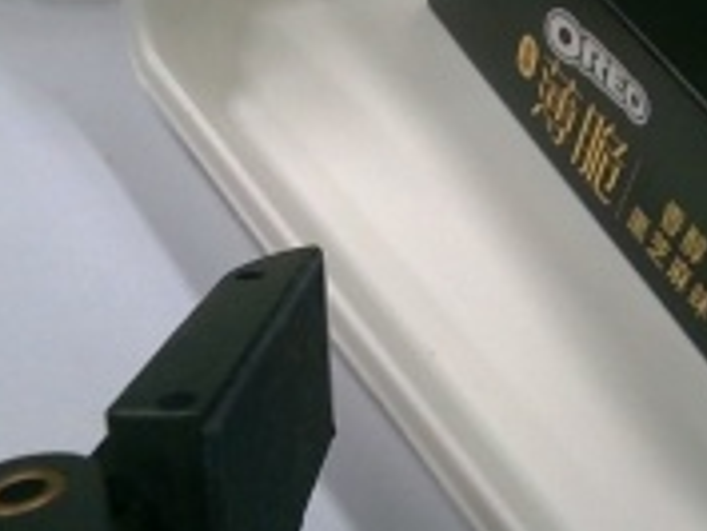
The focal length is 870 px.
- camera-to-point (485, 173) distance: 23.2 cm
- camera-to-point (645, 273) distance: 20.9 cm
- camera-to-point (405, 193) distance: 22.6 cm
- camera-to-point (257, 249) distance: 21.1 cm
